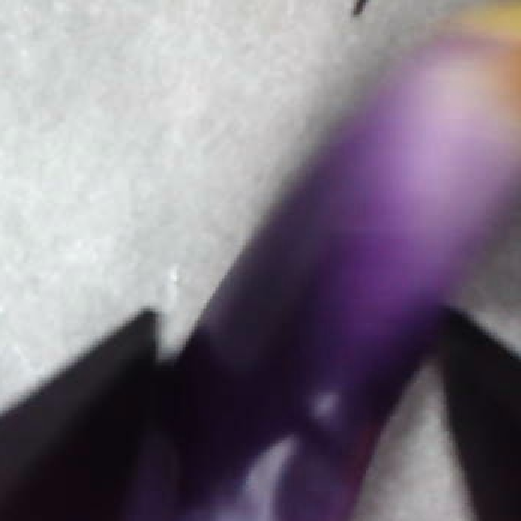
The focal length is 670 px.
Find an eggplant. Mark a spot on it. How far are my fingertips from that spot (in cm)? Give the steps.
Where the fingertips would meet: pixel (299, 327), depth ≈ 12.3 cm
Eggplant: pixel (298, 362), depth ≈ 9.7 cm
Ahead = object depth − fingertip depth = 9.7 − 12.3 = -2.6 cm
Right of the fingertips ≈ 0.0 cm
Down from the fingertips ≈ -0.1 cm
Total distance = √(ahead² + right² + down²) = √((-2.6)² + 0.0² + (-0.1)²) = 2.6 cm
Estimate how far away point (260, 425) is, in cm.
9.5
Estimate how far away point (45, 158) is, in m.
0.154
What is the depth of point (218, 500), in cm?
9.5
